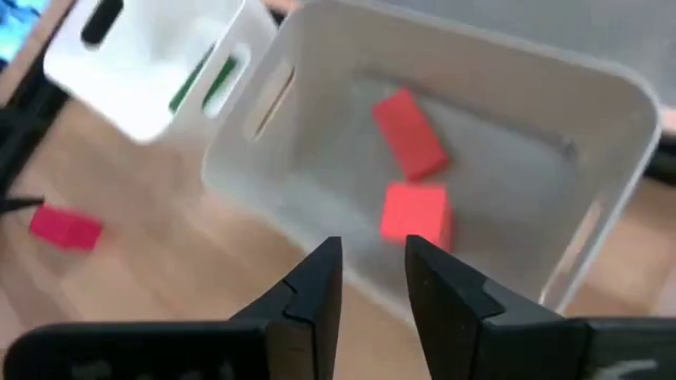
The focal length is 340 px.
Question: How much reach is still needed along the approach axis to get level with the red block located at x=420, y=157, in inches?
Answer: approx. 4.9 in

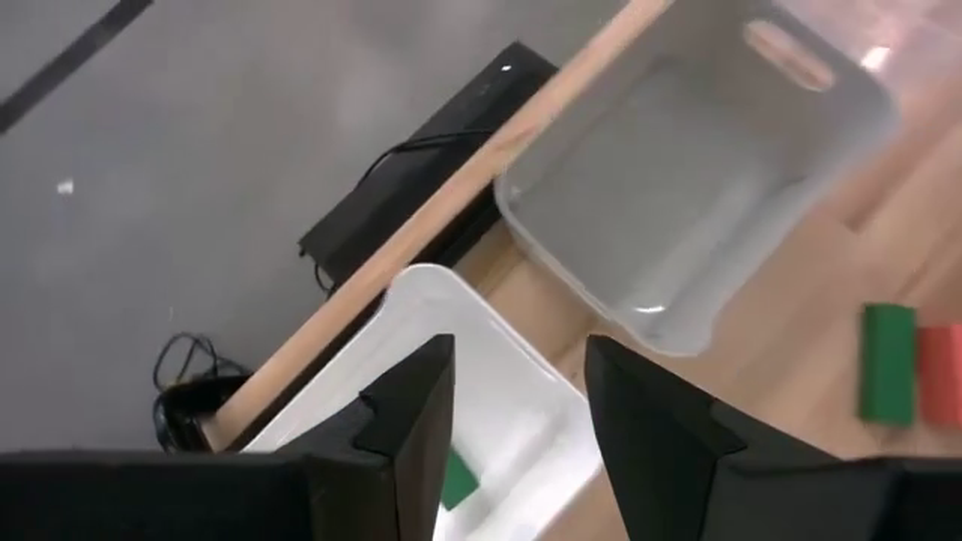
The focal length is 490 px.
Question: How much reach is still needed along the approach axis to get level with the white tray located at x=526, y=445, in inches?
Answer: approx. 6.1 in

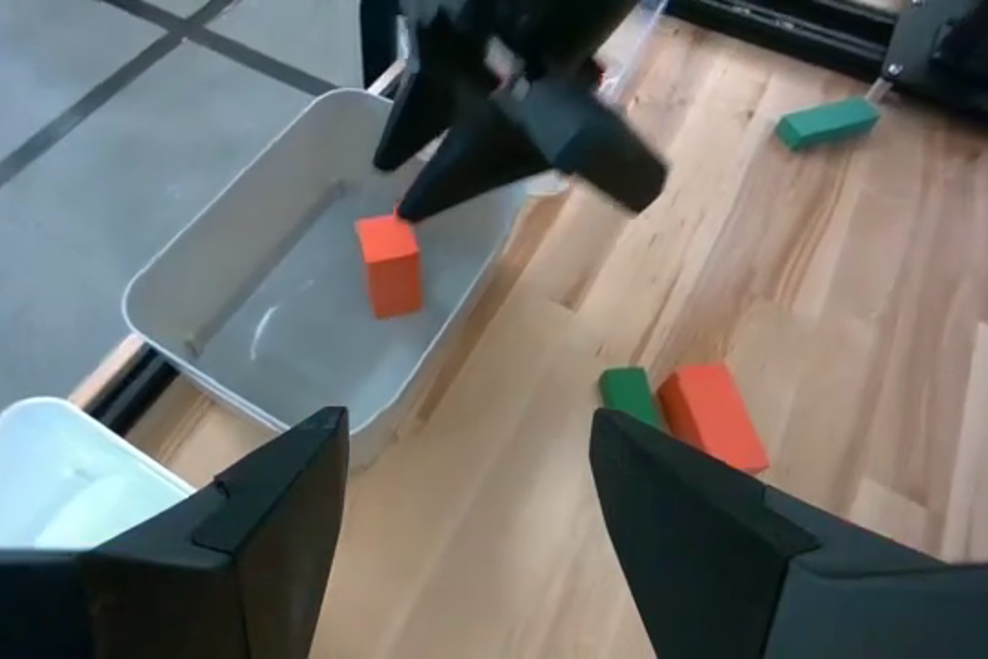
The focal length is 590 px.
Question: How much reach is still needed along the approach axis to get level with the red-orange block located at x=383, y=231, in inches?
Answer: approx. 8.9 in

